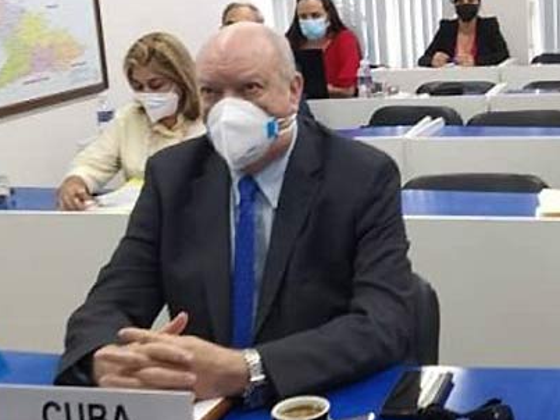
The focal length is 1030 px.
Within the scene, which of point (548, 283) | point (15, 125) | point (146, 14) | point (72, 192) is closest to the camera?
point (548, 283)

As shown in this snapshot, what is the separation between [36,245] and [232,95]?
1438 millimetres

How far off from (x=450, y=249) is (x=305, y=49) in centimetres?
277

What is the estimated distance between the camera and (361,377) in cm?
170

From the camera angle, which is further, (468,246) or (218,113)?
(468,246)

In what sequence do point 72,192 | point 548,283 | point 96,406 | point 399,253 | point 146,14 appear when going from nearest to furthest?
1. point 96,406
2. point 399,253
3. point 548,283
4. point 72,192
5. point 146,14

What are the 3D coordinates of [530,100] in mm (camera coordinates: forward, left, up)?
(4705, -1165, 508)

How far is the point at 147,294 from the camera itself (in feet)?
6.50

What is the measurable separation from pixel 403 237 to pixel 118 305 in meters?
0.55

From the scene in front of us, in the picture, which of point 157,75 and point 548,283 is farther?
point 157,75

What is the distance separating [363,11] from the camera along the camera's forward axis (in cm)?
769

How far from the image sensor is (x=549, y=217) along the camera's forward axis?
8.53 ft

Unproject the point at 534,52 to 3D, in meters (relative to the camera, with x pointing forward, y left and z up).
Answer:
(7.33, -1.85, 1.15)

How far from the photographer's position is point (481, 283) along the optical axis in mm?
2708

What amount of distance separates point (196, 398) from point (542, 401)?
1.73ft

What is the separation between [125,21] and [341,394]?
4449 millimetres

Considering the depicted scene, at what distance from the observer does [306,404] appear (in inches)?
58.0

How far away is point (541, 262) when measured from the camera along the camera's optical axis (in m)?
2.63

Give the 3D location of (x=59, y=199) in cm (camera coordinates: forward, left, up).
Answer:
(326, 69, 3)

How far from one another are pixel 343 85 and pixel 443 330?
9.19 feet

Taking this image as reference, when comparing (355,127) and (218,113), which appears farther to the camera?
(355,127)

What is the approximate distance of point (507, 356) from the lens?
9.01 ft

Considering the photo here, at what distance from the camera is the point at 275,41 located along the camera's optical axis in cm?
193
